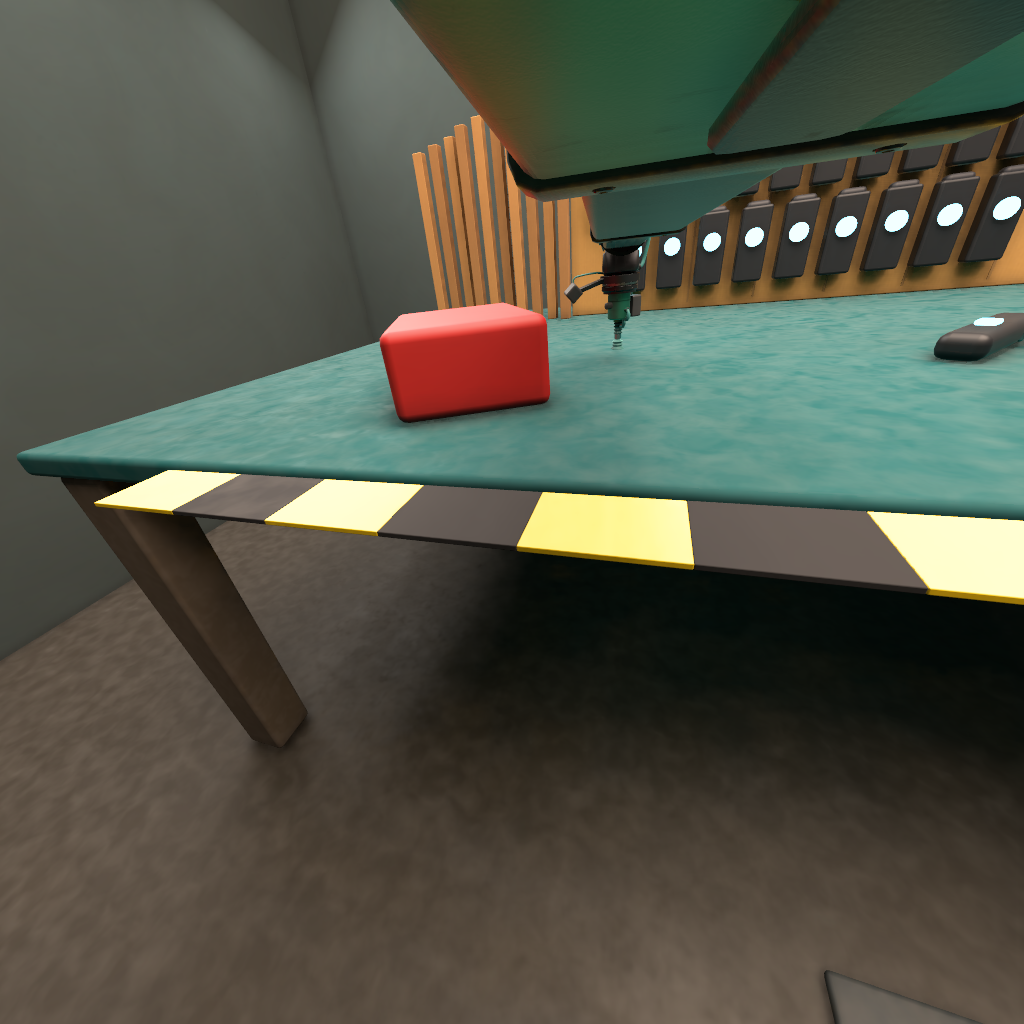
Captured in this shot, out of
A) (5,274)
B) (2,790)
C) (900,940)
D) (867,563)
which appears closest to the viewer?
(867,563)

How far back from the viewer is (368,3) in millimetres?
2081

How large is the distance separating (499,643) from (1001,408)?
108.4 cm

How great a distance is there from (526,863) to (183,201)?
105.55 inches

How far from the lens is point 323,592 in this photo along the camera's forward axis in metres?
1.495

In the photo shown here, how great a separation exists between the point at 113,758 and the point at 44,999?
45.7 cm

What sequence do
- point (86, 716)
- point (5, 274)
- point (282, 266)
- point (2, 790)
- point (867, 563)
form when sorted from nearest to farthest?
point (867, 563) < point (2, 790) < point (86, 716) < point (5, 274) < point (282, 266)

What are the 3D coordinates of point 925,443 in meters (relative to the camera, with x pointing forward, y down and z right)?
(0.369, -0.063, 0.377)

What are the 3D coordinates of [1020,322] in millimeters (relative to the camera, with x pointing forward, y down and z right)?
(597, -280, 750)

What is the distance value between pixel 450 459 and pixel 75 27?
238.4cm

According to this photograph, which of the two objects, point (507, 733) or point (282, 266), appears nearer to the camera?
point (507, 733)

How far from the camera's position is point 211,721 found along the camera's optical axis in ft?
3.531

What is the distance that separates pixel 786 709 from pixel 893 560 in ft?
3.120

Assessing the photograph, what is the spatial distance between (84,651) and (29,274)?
49.93 inches

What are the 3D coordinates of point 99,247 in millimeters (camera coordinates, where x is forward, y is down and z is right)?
(1510, -987, -1540)

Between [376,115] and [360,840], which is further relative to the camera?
[376,115]

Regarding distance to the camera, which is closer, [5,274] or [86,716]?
[86,716]

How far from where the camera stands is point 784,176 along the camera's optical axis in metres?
1.160

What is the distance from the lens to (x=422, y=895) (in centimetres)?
73.1

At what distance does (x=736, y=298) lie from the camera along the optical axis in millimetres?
1378

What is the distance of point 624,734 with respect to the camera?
94.4 centimetres

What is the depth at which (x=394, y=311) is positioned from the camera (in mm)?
2872

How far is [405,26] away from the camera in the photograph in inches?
82.08
